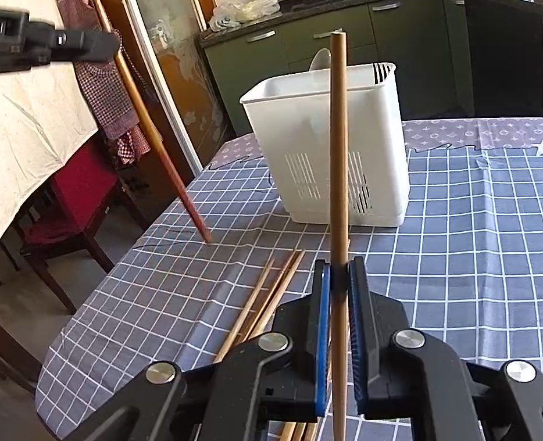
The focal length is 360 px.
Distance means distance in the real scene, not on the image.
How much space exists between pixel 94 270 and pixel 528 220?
2.017m

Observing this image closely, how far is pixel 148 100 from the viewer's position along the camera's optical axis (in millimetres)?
1332

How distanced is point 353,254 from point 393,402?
0.946 feet

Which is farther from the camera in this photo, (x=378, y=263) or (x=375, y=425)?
(x=378, y=263)

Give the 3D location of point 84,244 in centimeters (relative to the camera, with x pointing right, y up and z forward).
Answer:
(-77.8, -11.5, 133.9)

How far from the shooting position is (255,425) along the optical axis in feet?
0.203

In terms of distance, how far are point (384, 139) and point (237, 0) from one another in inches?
85.08

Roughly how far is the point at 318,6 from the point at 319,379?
182.8cm

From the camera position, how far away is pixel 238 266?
1.287ft

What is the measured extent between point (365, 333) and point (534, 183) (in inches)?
14.41

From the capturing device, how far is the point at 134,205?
1721mm

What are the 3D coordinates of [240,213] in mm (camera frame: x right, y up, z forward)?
(-41, 9, 474)

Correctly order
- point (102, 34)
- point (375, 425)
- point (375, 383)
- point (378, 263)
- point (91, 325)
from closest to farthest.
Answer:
point (375, 383), point (102, 34), point (375, 425), point (378, 263), point (91, 325)

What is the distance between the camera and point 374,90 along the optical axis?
10.24 inches

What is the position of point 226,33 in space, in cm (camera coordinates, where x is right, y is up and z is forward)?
(-26.0, 93.4, 164.3)

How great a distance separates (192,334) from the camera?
33.6 centimetres

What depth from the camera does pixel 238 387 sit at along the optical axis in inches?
2.76

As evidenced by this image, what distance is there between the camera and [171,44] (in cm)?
141.8

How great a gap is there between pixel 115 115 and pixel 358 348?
1.438 m

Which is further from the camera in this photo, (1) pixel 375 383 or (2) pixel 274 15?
(2) pixel 274 15

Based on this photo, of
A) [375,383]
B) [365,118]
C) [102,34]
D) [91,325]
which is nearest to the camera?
[375,383]

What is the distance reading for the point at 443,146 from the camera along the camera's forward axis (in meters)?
0.437

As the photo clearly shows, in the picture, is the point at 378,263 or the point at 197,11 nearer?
the point at 378,263
